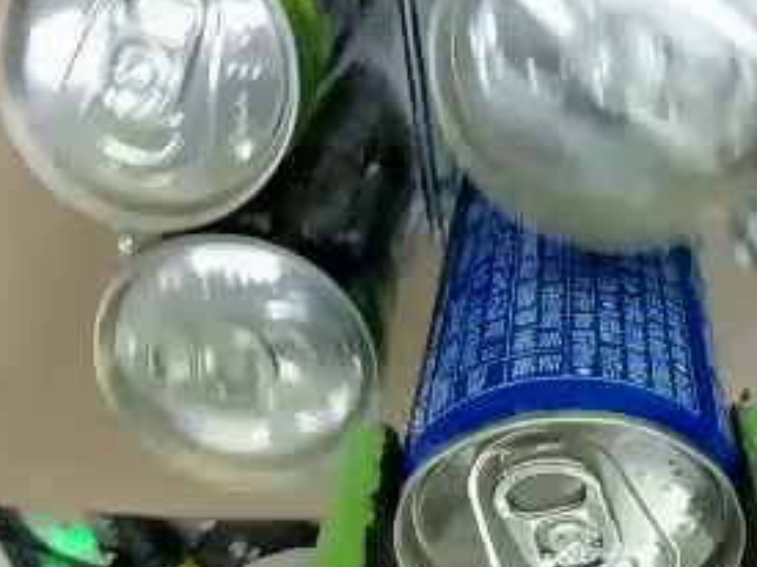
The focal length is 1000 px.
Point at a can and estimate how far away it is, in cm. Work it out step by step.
Position in the image: (568, 518)
Edge pixels: (418, 398), (736, 464)
Size in the image = sqrt((736 - 418)^2 + (464 - 398)^2) = 325 px
True size ≈ 4.5 cm
Depth = focal length * true size / size in the image = 1000 * 4.5 / 325 = 13.8 cm
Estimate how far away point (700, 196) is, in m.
0.129
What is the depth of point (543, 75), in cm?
12.5
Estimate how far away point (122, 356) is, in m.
0.171
